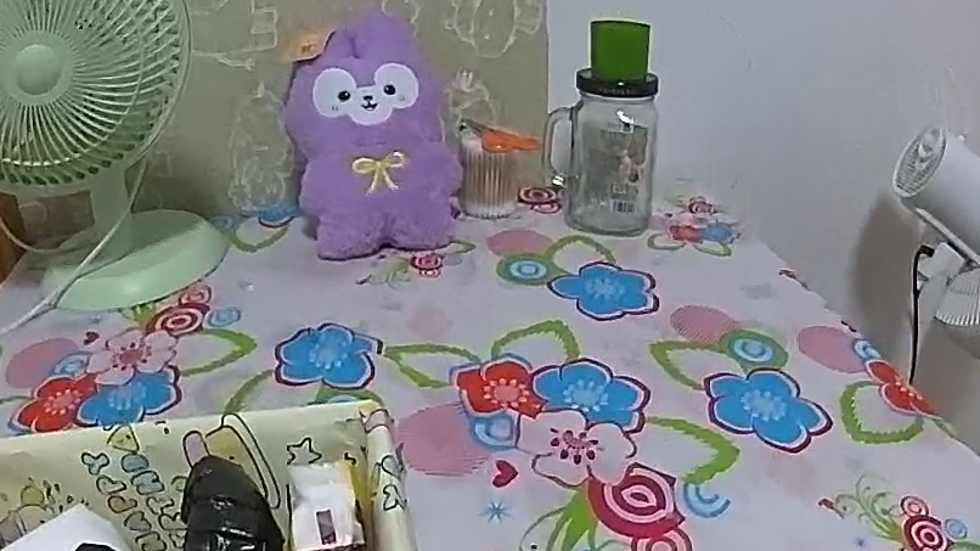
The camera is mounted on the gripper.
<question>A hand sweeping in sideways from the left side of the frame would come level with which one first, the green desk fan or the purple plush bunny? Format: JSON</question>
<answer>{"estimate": "the green desk fan"}</answer>
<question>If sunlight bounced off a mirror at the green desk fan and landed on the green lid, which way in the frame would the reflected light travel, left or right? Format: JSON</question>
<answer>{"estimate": "right"}</answer>
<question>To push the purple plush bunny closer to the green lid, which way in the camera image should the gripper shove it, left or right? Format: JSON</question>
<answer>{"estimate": "right"}</answer>
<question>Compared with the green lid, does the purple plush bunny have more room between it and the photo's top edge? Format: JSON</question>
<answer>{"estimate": "yes"}</answer>
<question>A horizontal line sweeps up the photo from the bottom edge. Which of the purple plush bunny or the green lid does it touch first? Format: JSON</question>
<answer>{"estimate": "the purple plush bunny"}</answer>
